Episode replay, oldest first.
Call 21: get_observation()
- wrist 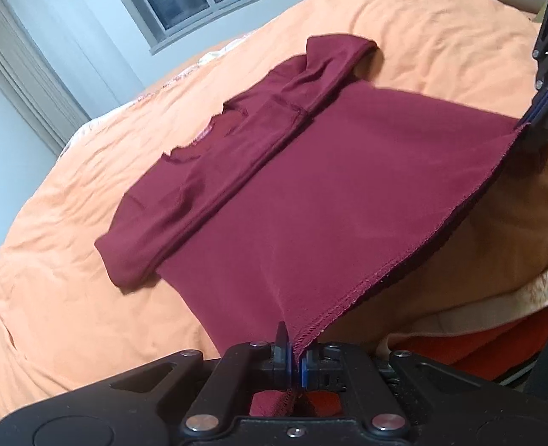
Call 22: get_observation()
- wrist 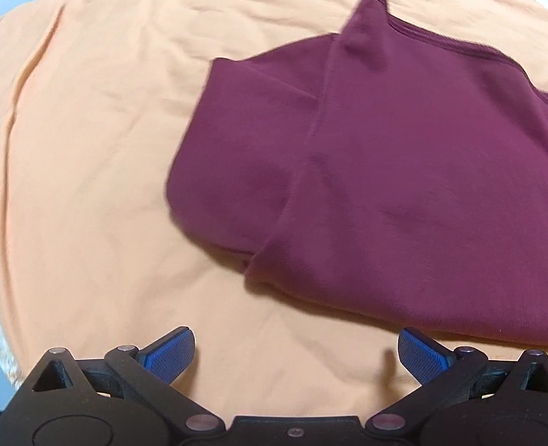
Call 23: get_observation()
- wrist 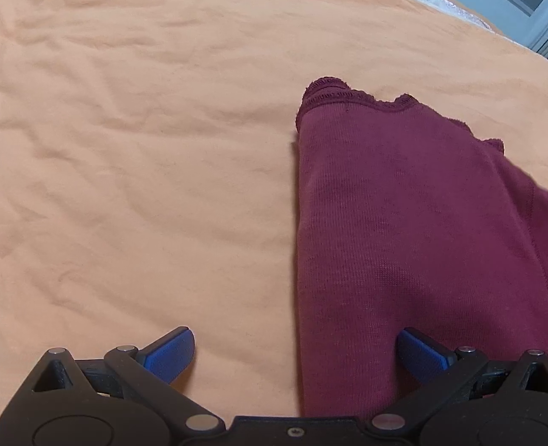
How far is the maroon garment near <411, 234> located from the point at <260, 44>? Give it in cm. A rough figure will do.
About 23 centimeters, straight-line.
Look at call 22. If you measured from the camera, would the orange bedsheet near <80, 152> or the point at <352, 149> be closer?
The point at <352, 149> is in front.
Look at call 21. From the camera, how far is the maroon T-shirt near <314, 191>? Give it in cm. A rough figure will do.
Estimated at 32 centimeters.
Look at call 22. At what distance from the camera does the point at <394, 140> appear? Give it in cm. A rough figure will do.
It's 21 centimeters away.
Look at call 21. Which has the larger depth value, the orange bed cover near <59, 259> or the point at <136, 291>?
It's the orange bed cover near <59, 259>.
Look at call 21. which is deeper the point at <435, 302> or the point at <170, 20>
The point at <170, 20> is the farther one.
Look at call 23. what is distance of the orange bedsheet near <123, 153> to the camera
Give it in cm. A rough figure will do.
The orange bedsheet near <123, 153> sits about 20 centimeters away.
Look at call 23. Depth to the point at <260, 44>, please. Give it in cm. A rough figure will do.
It's 27 centimeters away.
